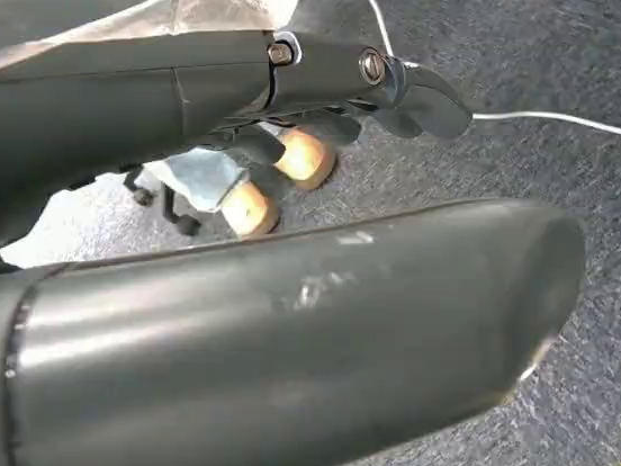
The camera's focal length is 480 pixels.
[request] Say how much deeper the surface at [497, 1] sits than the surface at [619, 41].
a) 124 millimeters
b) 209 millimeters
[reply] b
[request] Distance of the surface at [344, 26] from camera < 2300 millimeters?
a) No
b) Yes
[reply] b
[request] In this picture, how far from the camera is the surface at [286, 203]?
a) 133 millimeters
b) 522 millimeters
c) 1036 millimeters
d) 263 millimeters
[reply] c
